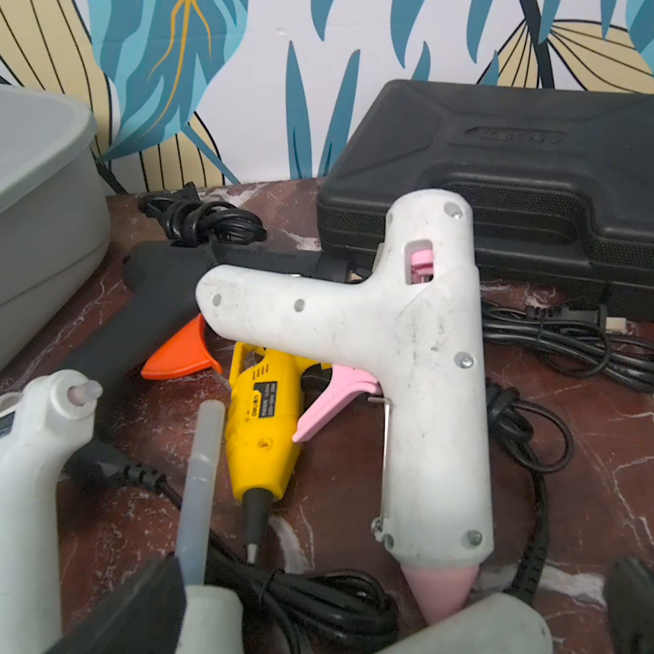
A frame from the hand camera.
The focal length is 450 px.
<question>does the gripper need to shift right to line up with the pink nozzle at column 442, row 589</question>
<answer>Yes.</answer>
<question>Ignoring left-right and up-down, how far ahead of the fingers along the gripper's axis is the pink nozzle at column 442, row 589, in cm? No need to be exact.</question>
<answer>5 cm.</answer>
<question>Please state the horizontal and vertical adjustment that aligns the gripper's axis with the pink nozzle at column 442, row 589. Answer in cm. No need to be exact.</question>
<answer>2 cm right, 7 cm down.</answer>
